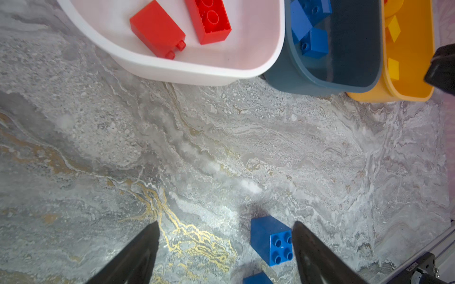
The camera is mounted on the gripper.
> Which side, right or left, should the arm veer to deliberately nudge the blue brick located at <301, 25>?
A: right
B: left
A
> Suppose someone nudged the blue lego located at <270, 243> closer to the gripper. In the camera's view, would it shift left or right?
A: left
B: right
A
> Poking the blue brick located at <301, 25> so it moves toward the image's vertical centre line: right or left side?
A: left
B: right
B
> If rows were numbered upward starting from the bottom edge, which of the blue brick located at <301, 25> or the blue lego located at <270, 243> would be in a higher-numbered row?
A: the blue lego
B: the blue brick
B
